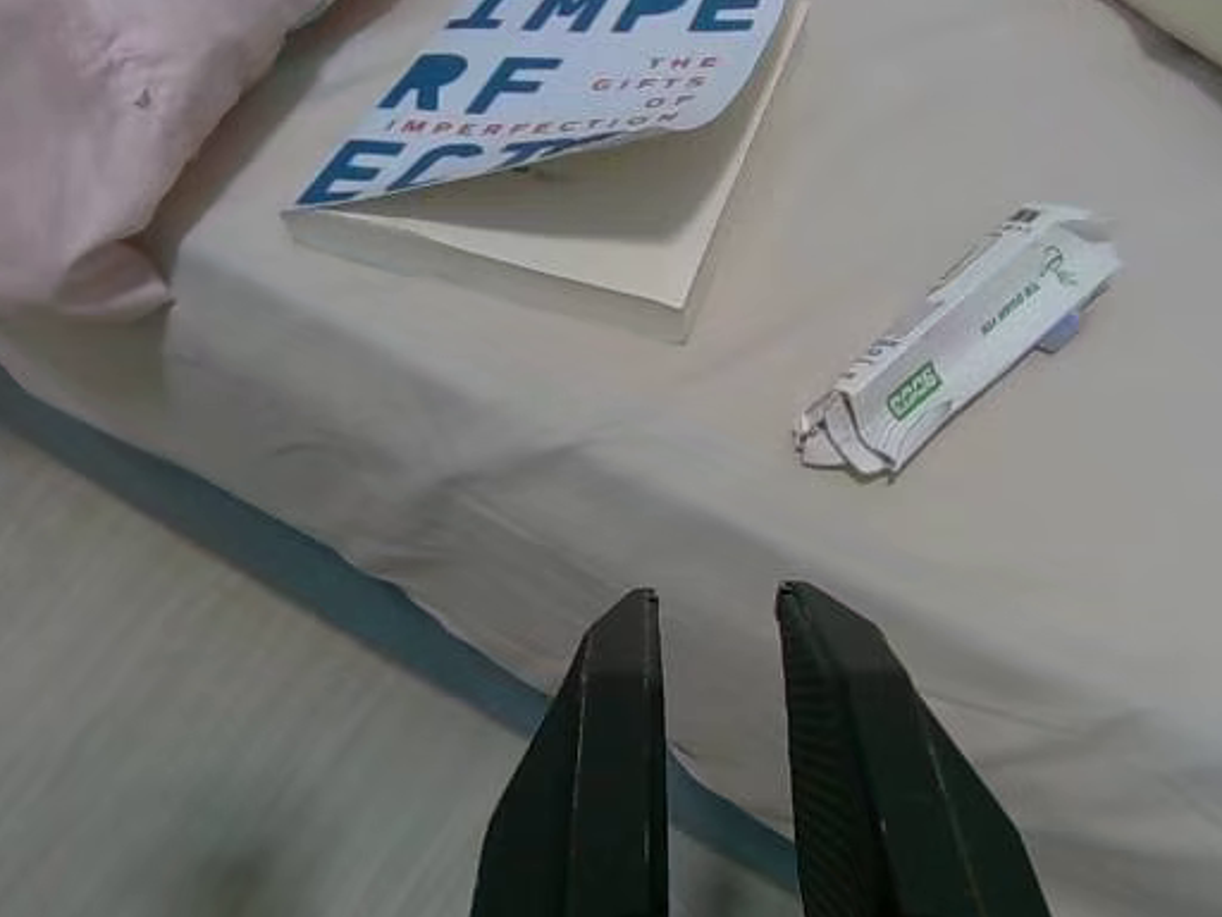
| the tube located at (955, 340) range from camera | 12 in |
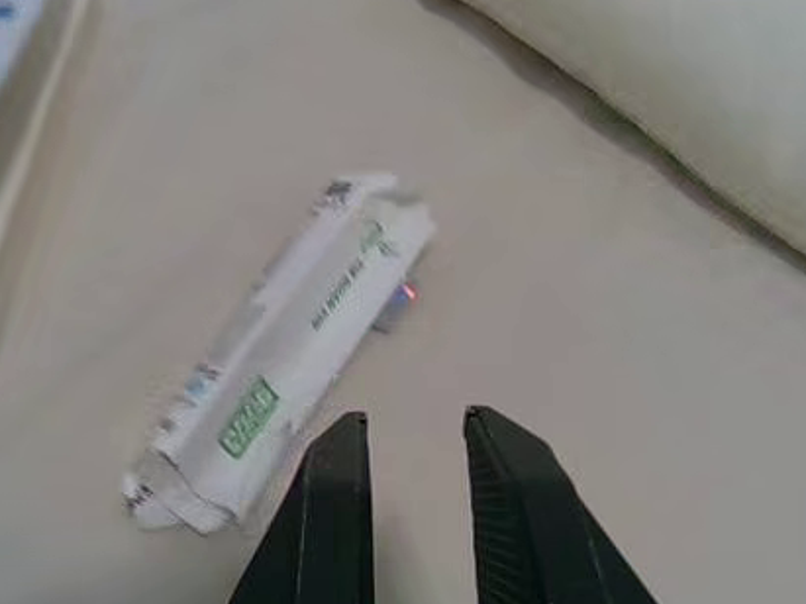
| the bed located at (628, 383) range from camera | 10 in |
